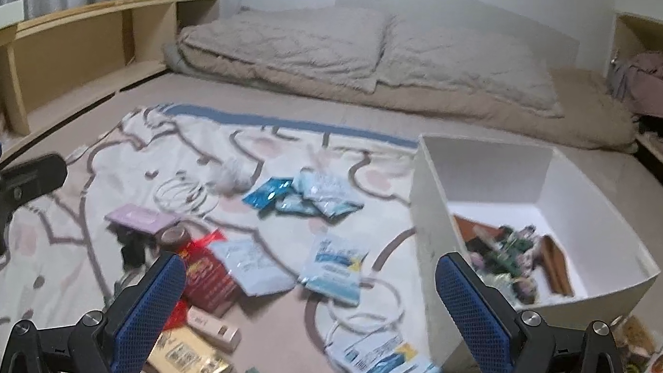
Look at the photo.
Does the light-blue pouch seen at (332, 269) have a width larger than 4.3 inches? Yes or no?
no
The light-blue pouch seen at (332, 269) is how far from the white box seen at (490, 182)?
about 12.4 inches
